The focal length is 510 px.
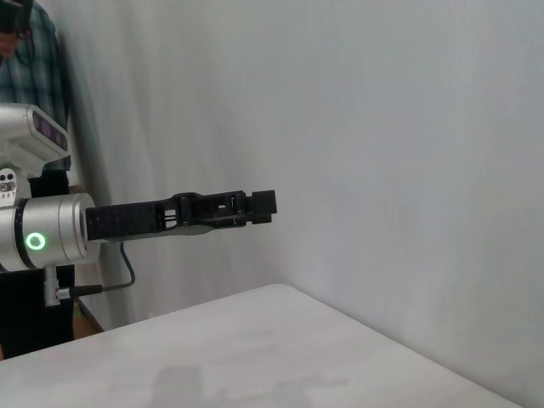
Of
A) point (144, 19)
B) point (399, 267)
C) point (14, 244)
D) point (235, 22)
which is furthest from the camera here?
point (144, 19)

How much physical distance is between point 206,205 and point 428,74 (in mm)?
292

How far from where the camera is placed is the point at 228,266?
1019mm

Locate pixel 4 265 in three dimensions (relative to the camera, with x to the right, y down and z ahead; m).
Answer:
(-0.198, 0.044, 0.376)

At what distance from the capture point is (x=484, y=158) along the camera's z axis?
1.633ft

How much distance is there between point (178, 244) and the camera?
1219mm

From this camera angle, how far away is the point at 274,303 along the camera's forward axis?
79.0cm

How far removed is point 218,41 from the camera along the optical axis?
874mm

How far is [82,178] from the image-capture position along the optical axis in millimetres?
1878

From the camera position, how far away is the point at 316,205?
0.737m

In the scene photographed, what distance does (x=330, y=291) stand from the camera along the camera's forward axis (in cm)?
75.4

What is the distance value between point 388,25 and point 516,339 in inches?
13.78

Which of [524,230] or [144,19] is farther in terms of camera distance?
[144,19]

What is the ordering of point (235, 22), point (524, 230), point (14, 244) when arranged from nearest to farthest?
point (14, 244) < point (524, 230) < point (235, 22)

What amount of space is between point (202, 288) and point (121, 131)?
1.718 ft

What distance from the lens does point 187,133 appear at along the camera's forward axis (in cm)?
105.4

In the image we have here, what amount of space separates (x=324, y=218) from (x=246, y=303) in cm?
19.1

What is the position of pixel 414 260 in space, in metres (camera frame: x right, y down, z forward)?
(0.159, 0.064, 0.601)

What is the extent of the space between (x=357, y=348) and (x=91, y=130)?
1.288 meters

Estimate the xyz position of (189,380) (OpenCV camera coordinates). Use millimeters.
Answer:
(-103, 204, 602)

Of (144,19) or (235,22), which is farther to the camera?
(144,19)

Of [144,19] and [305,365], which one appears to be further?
[144,19]

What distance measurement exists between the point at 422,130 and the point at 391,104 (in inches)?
2.03
